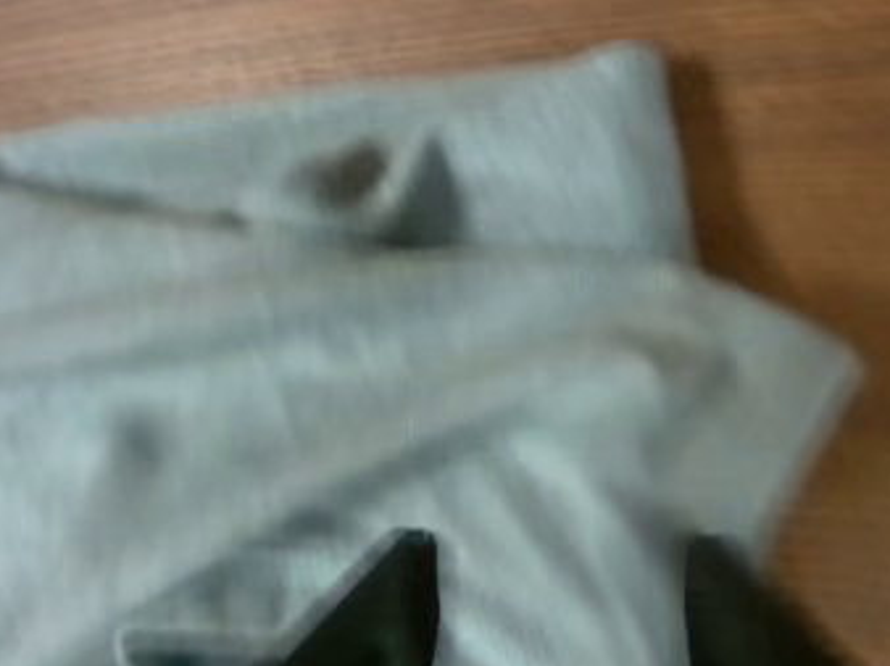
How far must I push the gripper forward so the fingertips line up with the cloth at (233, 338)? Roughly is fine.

0.09 meters

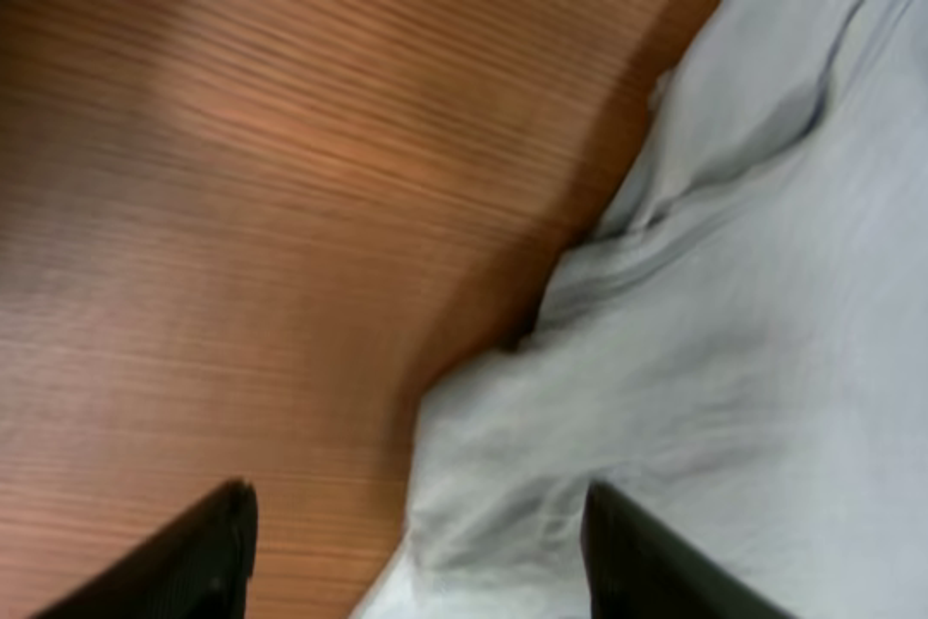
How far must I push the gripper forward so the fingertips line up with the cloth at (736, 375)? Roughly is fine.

0.10 meters

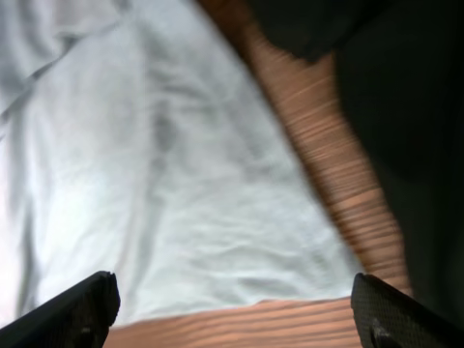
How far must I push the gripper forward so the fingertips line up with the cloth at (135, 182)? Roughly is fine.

0.11 meters

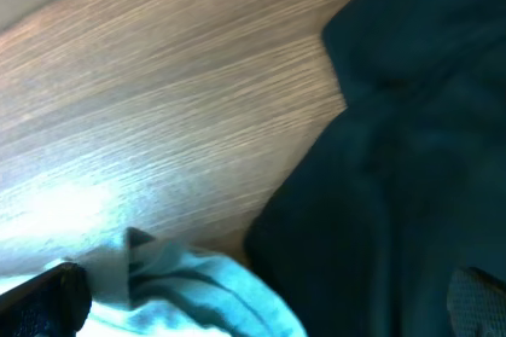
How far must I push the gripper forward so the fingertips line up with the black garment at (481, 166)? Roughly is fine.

0.13 meters

